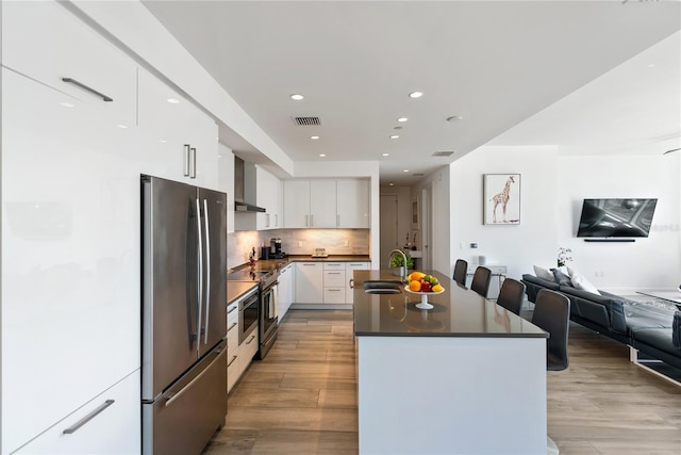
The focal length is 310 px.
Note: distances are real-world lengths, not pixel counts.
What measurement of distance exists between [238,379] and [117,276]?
83.6 inches

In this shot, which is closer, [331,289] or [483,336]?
[483,336]

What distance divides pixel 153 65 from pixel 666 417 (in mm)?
4263

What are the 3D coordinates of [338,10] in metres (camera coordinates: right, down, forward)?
(-0.01, -1.10, 1.57)

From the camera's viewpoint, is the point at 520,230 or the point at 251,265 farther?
the point at 520,230

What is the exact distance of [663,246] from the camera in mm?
6492

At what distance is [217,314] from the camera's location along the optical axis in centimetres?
212

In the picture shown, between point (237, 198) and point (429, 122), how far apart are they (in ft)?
7.74

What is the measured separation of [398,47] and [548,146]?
16.3 ft

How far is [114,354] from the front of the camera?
1.30 meters

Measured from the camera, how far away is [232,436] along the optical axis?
2230 millimetres

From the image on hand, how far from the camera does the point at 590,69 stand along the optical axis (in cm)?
216

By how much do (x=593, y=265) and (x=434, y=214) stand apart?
3.44 metres

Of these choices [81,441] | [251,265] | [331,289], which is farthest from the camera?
[331,289]

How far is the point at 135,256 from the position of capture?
1.41 metres

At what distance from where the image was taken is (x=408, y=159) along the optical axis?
525 centimetres

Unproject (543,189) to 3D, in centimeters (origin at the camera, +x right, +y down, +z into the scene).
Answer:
(365, -69, 559)

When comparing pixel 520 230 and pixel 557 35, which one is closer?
pixel 557 35

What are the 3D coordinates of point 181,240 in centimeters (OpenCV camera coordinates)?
(-86, 7, 167)

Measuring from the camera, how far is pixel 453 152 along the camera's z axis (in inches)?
188

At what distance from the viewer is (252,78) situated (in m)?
2.28

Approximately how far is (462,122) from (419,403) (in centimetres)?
277

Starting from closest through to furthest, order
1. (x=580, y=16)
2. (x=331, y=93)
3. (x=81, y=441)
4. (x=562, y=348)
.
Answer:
(x=81, y=441) → (x=580, y=16) → (x=562, y=348) → (x=331, y=93)
